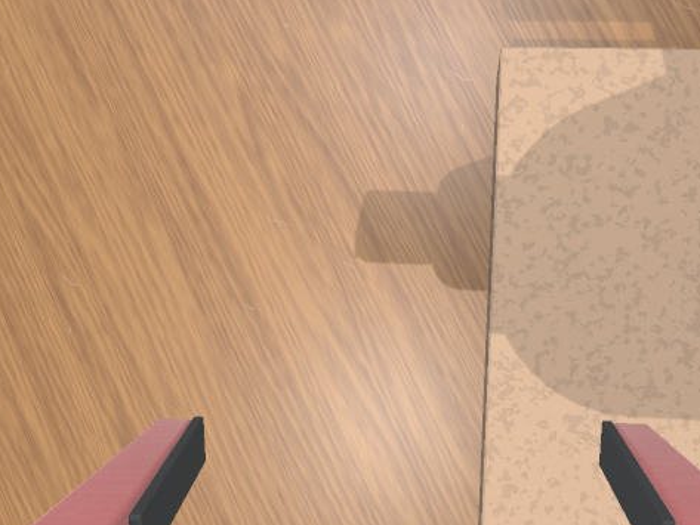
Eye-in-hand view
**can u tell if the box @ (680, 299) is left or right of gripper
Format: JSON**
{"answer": "right"}

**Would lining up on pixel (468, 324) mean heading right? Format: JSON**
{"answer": true}

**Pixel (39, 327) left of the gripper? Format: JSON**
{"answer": true}

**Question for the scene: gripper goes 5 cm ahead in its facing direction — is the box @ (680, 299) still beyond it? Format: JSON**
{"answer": true}

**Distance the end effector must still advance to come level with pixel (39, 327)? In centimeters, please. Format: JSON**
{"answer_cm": 15.0}

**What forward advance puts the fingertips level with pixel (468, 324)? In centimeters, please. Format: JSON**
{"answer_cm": 13.4}

